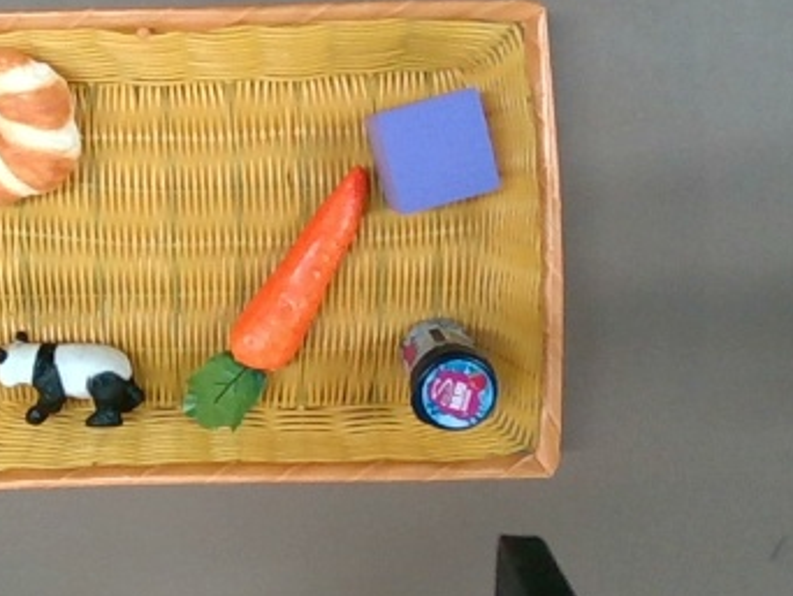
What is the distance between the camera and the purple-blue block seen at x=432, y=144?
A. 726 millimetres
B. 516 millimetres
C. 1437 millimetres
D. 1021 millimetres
B
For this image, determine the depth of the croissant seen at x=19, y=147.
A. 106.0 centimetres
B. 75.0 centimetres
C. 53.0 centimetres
C
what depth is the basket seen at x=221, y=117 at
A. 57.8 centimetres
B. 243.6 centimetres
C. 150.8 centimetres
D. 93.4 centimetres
A
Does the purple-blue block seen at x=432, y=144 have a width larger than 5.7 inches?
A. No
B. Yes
A
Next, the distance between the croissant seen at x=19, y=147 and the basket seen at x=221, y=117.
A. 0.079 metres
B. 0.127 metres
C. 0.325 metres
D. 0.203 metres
B
